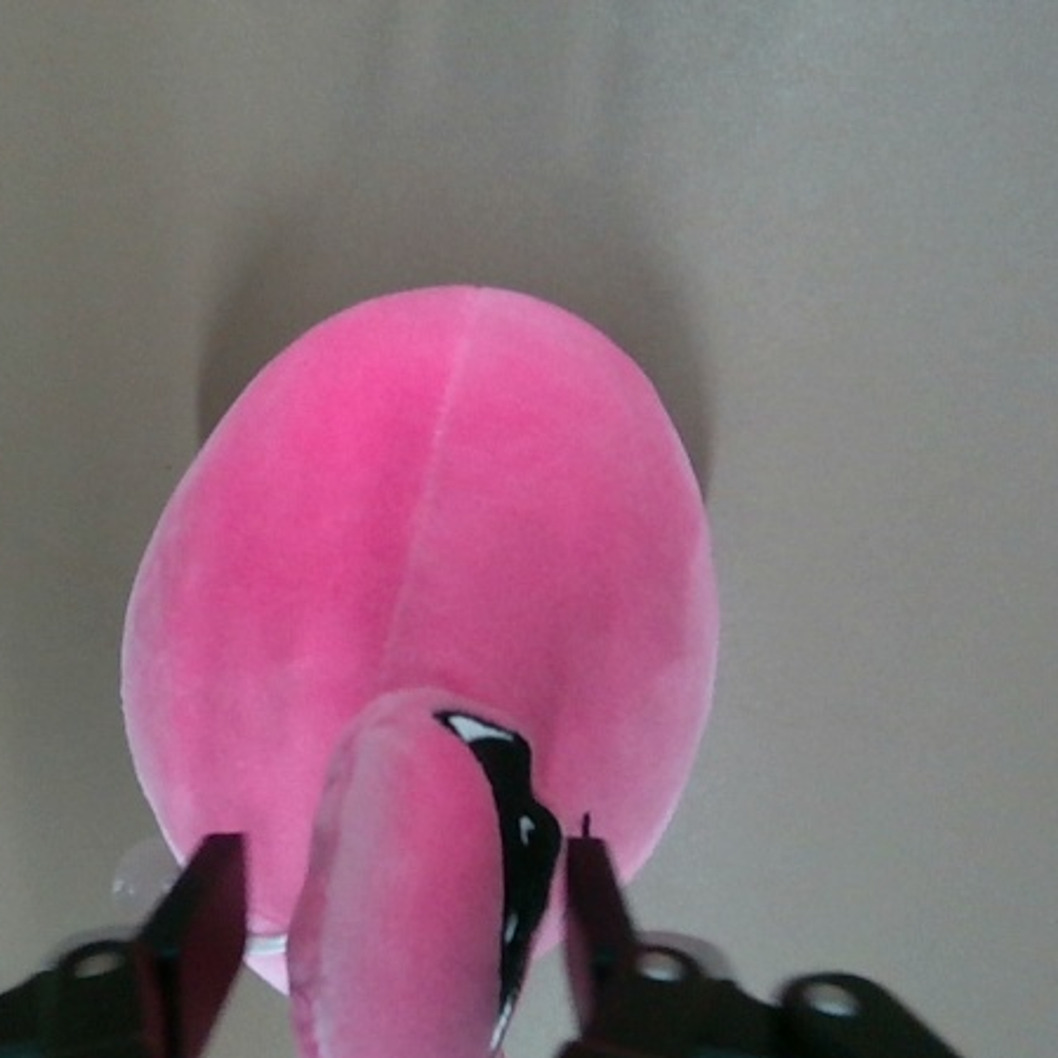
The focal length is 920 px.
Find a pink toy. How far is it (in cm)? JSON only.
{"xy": [420, 625], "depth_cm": 14.9}
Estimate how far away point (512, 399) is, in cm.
17.4
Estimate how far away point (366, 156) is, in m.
0.234
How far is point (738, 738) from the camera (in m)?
0.285
